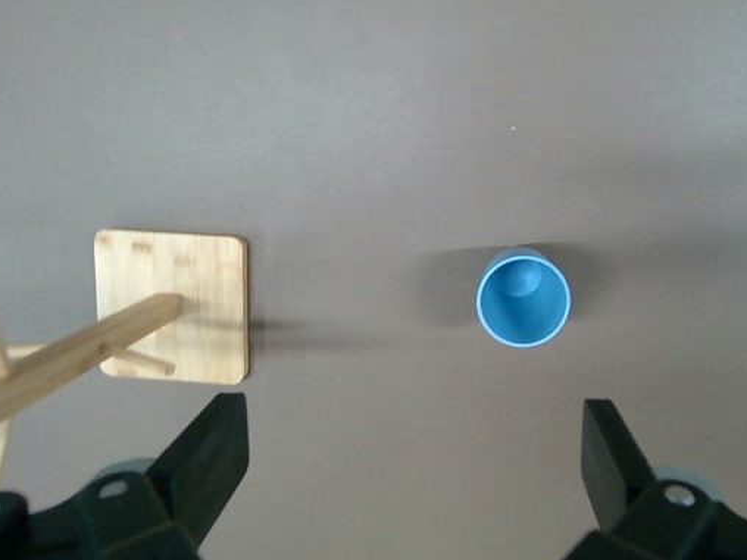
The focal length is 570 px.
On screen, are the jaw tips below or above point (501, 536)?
Above.
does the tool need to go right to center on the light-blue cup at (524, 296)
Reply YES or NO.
YES.
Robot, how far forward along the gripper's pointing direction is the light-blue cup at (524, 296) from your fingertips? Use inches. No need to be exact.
16 in.
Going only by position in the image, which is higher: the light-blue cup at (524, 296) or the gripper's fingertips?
The light-blue cup at (524, 296).
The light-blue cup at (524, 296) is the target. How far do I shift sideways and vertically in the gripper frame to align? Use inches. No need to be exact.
Right: 3 in, down: 2 in.
